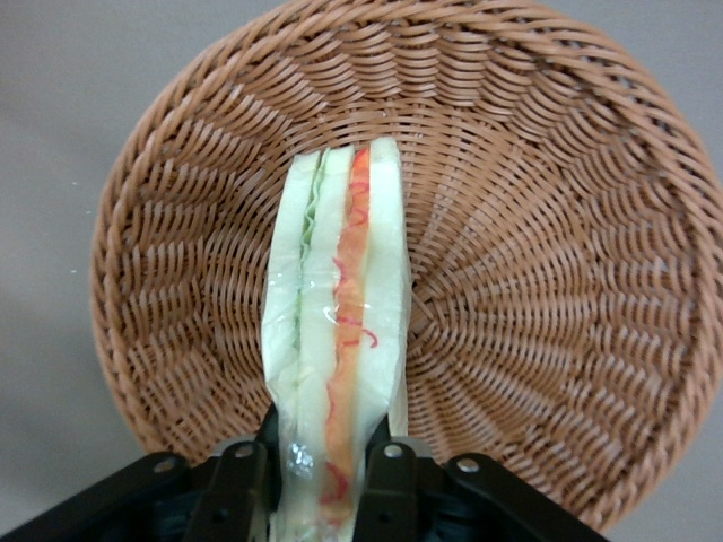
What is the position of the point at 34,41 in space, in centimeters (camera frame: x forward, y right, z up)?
(23.1, -17.4, 12.4)

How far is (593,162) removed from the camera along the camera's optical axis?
200mm

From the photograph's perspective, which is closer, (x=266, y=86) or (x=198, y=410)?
(x=266, y=86)

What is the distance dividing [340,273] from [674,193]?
5.56 inches

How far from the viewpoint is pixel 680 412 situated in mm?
196

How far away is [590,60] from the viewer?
168 millimetres

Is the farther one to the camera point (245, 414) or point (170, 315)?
point (245, 414)

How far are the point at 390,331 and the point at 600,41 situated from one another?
0.13 m

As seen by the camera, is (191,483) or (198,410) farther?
(198,410)

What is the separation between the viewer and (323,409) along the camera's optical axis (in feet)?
0.44

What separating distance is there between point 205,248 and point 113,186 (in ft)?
0.19

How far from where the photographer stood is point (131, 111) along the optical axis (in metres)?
0.24

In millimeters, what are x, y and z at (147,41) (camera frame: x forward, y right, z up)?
(227, -113, 123)

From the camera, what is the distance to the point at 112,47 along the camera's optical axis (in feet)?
0.75

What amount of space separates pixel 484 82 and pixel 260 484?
180 millimetres

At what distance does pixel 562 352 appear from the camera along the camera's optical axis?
240 millimetres

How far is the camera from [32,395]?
0.29 meters
